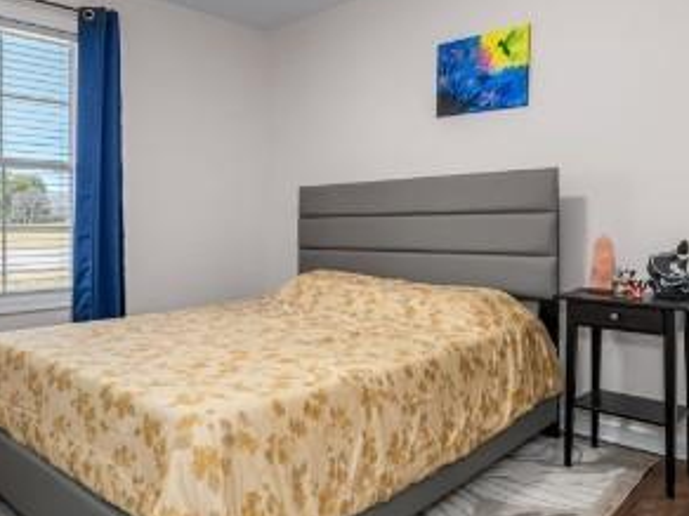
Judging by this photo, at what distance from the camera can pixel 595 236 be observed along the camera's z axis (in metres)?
3.38

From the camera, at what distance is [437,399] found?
241 cm

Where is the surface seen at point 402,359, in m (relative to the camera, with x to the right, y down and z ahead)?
(0.21, 0.38, 2.36)

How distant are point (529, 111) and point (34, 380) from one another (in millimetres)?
2942

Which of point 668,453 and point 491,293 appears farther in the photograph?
point 491,293

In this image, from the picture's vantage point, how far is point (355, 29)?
4.34m

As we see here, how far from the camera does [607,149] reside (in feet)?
10.9

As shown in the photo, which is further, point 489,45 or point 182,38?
point 182,38

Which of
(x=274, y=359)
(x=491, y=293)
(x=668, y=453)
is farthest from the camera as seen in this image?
(x=491, y=293)

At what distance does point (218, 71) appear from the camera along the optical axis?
459 centimetres

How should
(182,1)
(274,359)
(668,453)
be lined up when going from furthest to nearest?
(182,1) > (668,453) > (274,359)

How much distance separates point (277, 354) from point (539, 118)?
2165 millimetres

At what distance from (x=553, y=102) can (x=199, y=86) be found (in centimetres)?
253

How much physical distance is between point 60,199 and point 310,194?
1.77 meters

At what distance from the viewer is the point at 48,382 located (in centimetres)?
207

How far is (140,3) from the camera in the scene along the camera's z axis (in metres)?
4.03

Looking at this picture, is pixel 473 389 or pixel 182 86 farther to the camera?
pixel 182 86

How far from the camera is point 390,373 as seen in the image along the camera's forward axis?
2215 mm

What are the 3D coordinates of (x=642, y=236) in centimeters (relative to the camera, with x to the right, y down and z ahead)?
(148, -12, 323)

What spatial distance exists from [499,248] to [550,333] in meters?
0.52

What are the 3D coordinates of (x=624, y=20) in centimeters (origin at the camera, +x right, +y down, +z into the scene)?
(143, -125, 322)

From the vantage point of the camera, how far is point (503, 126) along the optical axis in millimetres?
3659

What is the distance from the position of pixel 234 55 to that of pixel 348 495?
379 cm
